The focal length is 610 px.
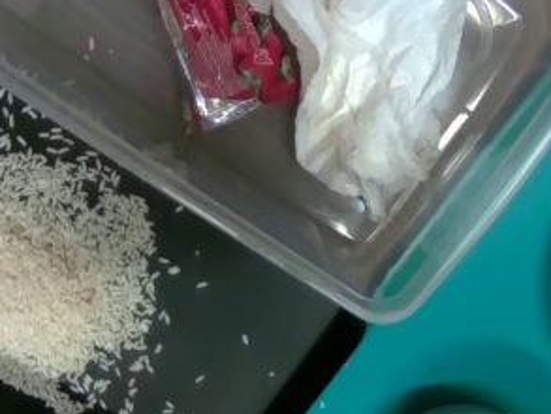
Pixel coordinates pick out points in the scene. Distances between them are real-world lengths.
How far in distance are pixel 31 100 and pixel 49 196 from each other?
0.12 meters

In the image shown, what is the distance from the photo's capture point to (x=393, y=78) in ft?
1.00

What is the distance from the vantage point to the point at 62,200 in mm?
366

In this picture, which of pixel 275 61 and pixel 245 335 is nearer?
pixel 275 61

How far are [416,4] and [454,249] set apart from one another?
0.405ft

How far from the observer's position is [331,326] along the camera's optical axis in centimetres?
37.0

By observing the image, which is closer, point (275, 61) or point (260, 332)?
point (275, 61)

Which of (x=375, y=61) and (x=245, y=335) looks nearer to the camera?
(x=375, y=61)

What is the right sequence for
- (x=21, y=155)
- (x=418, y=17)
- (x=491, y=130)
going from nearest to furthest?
(x=418, y=17)
(x=491, y=130)
(x=21, y=155)

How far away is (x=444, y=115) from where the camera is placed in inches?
13.31

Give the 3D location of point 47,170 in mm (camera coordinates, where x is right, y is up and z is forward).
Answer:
(-127, 20, 364)

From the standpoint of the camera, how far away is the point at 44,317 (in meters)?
0.38

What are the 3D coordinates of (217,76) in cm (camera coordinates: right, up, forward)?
(-2.8, 6.4, 31.5)

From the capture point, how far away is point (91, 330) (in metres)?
0.38

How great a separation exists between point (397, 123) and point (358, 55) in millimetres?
41

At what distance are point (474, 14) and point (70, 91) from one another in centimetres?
22.1

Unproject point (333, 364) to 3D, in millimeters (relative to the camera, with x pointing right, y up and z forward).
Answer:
(36, -97, 369)

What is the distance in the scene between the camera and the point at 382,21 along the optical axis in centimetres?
29.6

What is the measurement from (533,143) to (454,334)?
15.8cm

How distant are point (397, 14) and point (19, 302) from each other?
0.882 ft

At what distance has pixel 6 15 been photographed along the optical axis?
1.135ft

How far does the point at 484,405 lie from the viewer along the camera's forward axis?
0.37 meters

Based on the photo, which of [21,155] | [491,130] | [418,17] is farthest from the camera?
[21,155]
